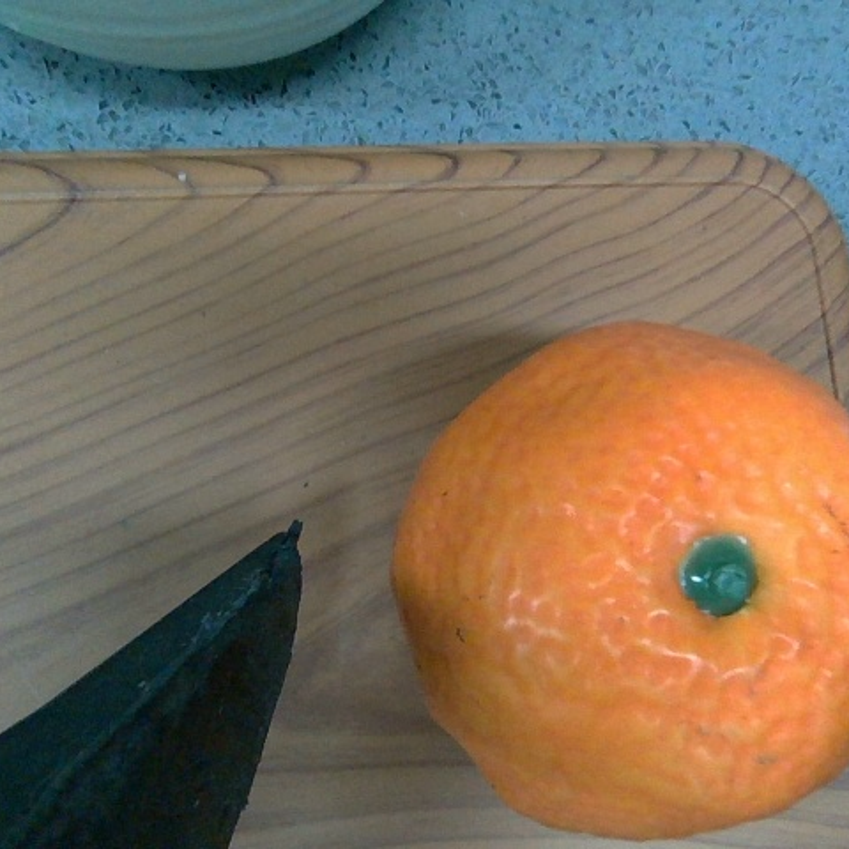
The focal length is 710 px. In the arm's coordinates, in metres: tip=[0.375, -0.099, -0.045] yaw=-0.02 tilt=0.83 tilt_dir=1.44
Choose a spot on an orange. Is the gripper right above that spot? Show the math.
Orange: pixel (642, 458)
Spot straight below the gripper: (594, 563)
Gap right in the picture ≈ 0.000 m
Gap up in the picture ≈ 0.007 m
Picture right, in the arm's axes = (cos(yaw), sin(yaw)) = (cos(-0.02), sin(-0.02)) = (1.000, -0.020)
Picture up, in the arm's axes = (-sin(yaw), cos(yaw)) = (0.020, 1.000)
Move = gap right * picture right + gap up * picture up = 0.000 * (1.000, -0.020) + 0.007 * (0.020, 1.000) = (0.000, 0.007) m
Goal = tip + move = (0.375, -0.099) + (0.000, 0.007) = (0.375, -0.092) m
Distance to move = sqrt(0.000^2 + 0.007^2) = 0.007 m
Lined up (within 0.02 m)? 0.007 < 0.02, so yes
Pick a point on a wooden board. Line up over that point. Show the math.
Wooden board: pixel (218, 345)
Spot straight below the gripper: (594, 563)
Gap right in the picture ≈ -0.067 m
Gap up in the picture ≈ 0.045 m
Picture right, in the arm's axes = (cos(yaw), sin(yaw)) = (cos(-0.02), sin(-0.02)) = (1.000, -0.020)
Picture up, in the arm's axes = (-sin(yaw), cos(yaw)) = (0.020, 1.000)
Move = gap right * picture right + gap up * picture up = -0.067 * (1.000, -0.020) + 0.045 * (0.020, 1.000) = (-0.066, 0.046) m
Goal = tip + move = (0.375, -0.099) + (-0.066, 0.046) = (0.309, -0.053) m
Distance to move = sqrt((-0.066)^2 + 0.046^2) = 0.080 m
Already lined up (within 0.02 m)? 0.080 >= 0.02, so no
